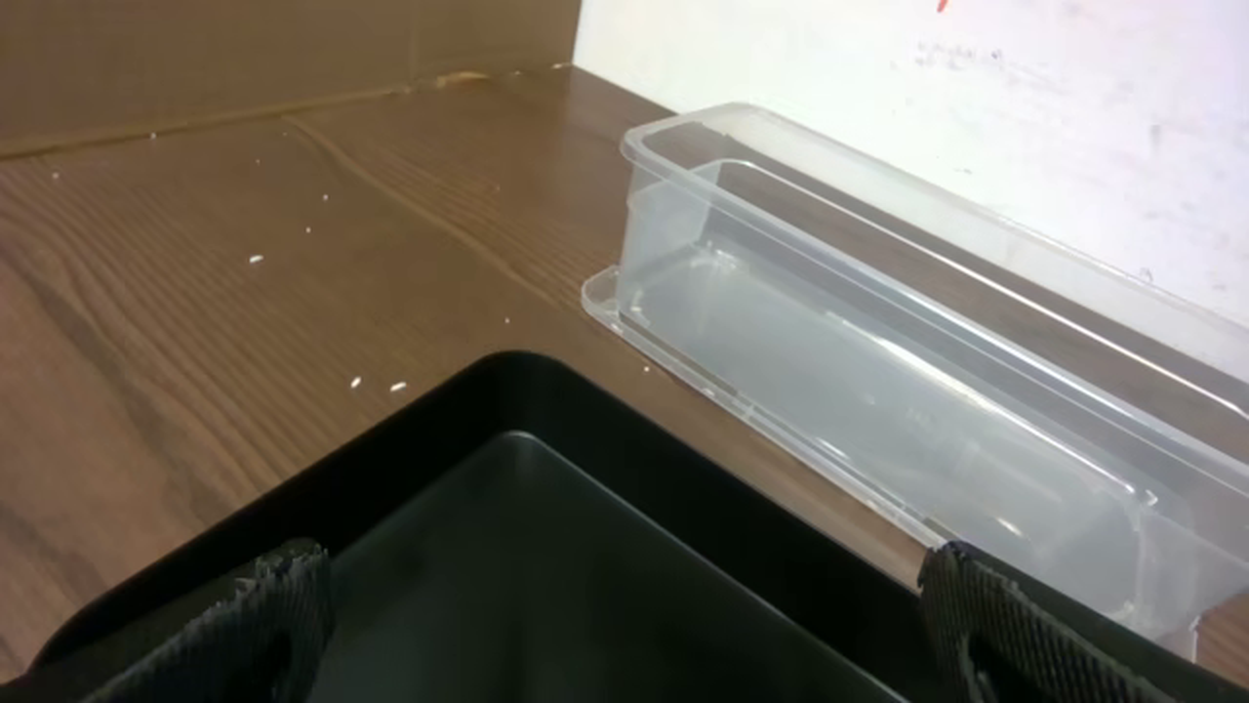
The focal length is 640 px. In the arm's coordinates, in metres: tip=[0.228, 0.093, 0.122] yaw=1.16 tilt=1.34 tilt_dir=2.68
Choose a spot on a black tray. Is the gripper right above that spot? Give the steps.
Black tray: pixel (570, 567)
Spot straight below the gripper: below the picture
Gap right in the picture ≈ 0.007 m
Gap up in the picture ≈ 0.081 m
Picture right, in the arm's axes = (cos(yaw), sin(yaw)) = (cos(1.16), sin(1.16)) = (0.399, 0.917)
Picture up, in the arm's axes = (-sin(yaw), cos(yaw)) = (-0.917, 0.399)
Move = gap right · picture right + gap up · picture up = 0.007 · (0.399, 0.917) + 0.081 · (-0.917, 0.399) = (-0.071, 0.039) m
Goal = tip + move = (0.228, 0.093) + (-0.071, 0.039) = (0.157, 0.132) m
Length of the move = √((-0.071)² + 0.039²) = 0.081 m
Lined up (within 0.02 m)? 0.081 ≥ 0.02, so no
